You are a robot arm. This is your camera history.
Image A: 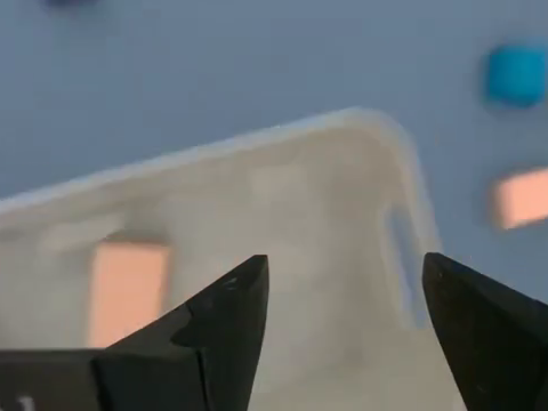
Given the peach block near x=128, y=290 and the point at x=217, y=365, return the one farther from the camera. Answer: The peach block near x=128, y=290.
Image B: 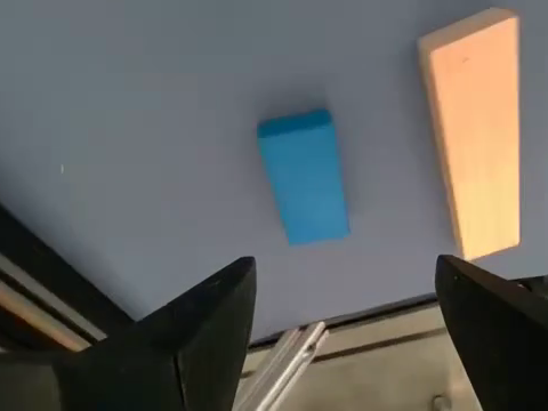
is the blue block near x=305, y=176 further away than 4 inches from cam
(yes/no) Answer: Yes.
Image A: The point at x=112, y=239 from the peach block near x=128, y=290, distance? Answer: 1.5 inches.
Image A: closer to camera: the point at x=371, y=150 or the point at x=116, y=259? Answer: The point at x=116, y=259.
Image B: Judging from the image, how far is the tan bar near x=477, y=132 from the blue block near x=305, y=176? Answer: 2.7 inches.
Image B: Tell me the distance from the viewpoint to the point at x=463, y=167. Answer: 5.7 inches.
